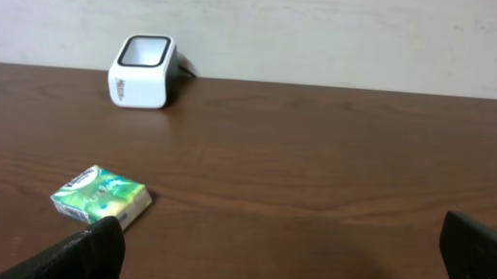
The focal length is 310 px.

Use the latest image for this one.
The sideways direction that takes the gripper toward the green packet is left.
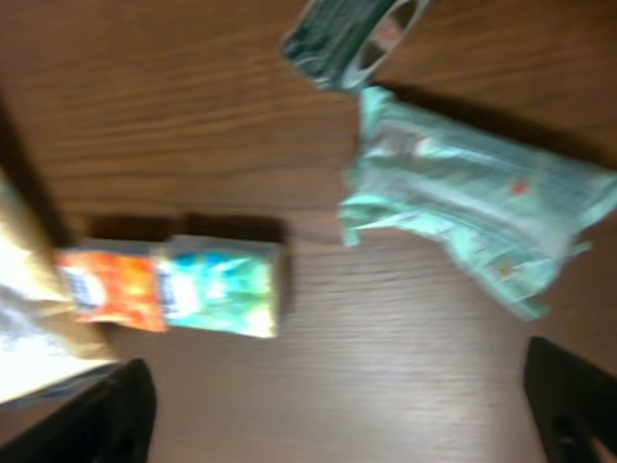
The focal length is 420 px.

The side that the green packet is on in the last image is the right.
